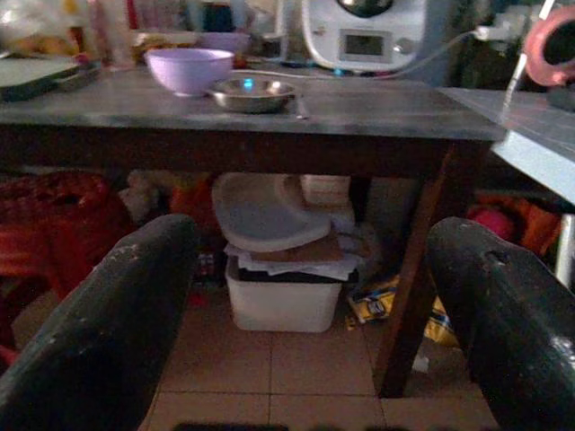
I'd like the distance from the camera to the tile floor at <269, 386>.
About 93.8 cm

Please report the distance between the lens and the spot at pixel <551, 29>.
About 70.5 cm

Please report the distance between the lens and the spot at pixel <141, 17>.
About 85.9 cm

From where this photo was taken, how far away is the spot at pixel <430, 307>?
About 74.1 cm

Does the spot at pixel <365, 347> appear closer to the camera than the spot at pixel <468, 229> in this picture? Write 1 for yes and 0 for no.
0

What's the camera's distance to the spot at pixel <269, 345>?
About 104.1 cm

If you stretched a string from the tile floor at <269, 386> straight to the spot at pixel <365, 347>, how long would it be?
About 29.6 cm

